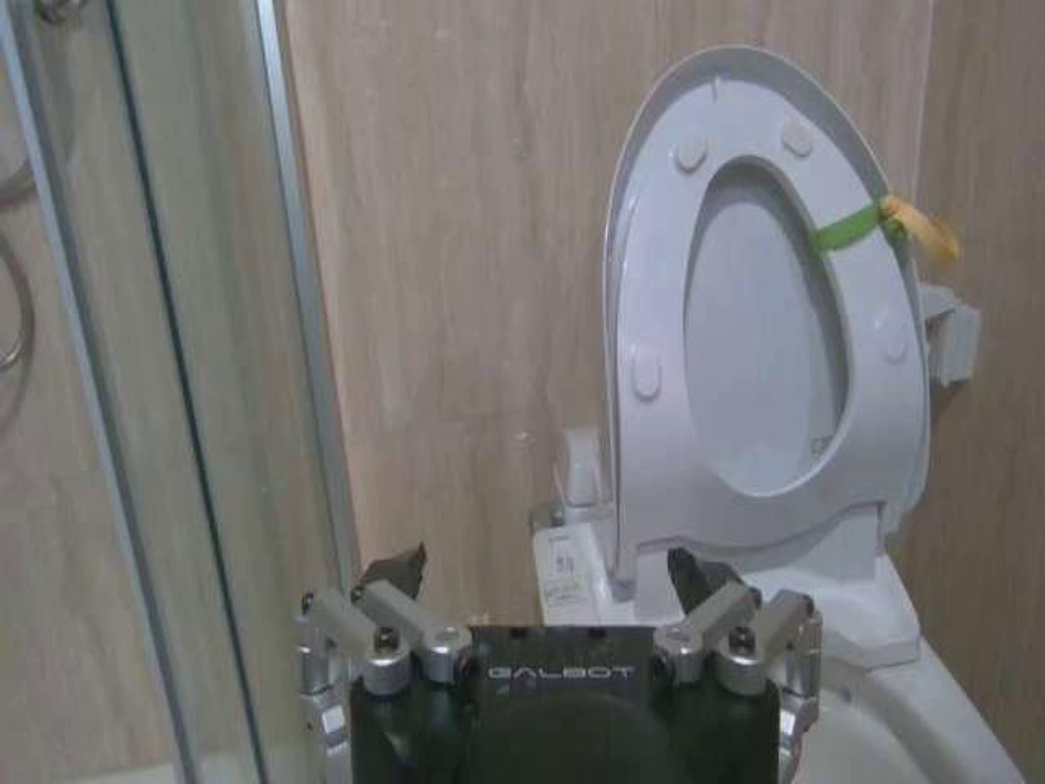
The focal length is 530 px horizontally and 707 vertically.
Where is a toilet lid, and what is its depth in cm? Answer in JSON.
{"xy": [768, 383], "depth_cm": 69.1}
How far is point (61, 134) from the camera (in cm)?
49.8
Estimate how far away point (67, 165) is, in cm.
49.8
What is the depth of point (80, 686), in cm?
98.0
